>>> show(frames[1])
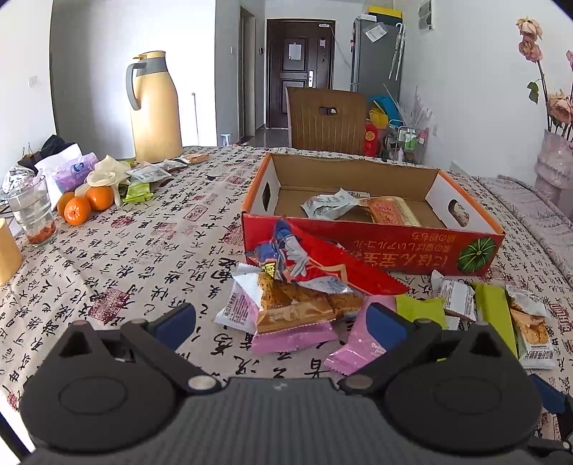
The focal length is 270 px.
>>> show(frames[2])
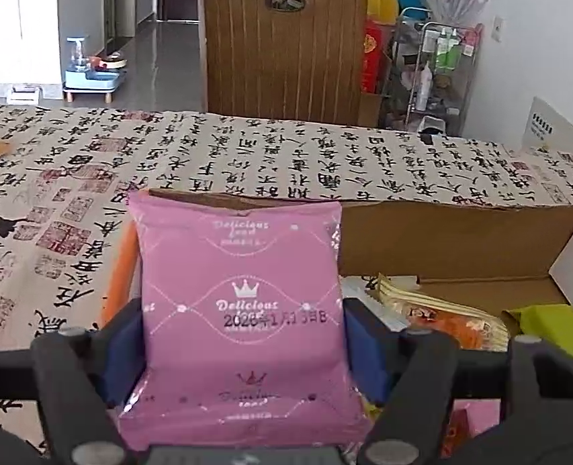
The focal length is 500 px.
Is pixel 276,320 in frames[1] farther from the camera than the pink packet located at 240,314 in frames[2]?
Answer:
Yes.
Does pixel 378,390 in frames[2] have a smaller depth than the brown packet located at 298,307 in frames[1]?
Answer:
Yes.
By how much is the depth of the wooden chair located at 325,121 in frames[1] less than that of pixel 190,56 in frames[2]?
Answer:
2.114 m.
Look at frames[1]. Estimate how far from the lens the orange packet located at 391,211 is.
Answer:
Roughly 0.367 m.
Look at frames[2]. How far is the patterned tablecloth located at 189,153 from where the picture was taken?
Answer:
Roughly 0.484 m.
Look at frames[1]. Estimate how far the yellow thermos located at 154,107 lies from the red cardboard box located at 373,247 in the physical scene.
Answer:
Roughly 0.608 m.
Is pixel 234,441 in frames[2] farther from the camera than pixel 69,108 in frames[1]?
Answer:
No.
